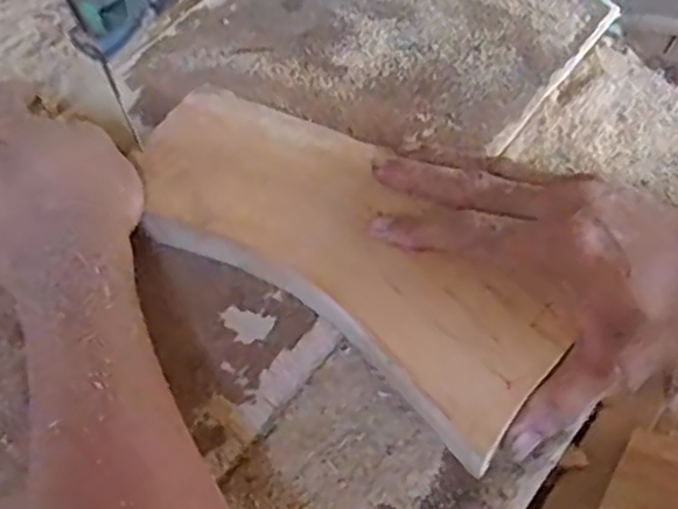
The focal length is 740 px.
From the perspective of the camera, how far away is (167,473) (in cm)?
26.0

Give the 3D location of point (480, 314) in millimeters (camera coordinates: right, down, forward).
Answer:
(66, 28, 344)

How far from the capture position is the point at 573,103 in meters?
0.46

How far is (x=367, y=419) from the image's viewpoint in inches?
14.10

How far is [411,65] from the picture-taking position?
0.48 meters

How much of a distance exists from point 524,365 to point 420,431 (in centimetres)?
6.2

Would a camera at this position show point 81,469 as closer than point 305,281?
Yes

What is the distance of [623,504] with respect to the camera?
98.9 centimetres

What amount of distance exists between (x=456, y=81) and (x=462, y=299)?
0.18 m

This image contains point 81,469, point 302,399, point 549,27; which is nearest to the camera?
point 81,469

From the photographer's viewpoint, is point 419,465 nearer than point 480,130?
Yes

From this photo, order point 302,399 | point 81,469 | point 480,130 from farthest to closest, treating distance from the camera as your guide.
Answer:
point 480,130 → point 302,399 → point 81,469

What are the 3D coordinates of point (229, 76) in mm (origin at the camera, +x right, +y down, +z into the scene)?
(-71, -115, 482)

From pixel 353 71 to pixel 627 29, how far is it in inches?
23.68

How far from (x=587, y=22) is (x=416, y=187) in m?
0.22

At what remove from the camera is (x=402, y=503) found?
337mm

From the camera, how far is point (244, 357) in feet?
1.22

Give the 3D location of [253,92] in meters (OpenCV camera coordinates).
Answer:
(-0.054, -0.103, 0.473)

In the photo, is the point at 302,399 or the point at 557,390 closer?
the point at 557,390

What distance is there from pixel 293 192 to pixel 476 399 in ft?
0.49

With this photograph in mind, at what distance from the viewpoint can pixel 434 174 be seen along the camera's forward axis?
0.38 m

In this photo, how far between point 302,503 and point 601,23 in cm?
36.9

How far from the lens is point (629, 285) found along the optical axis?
1.062 ft
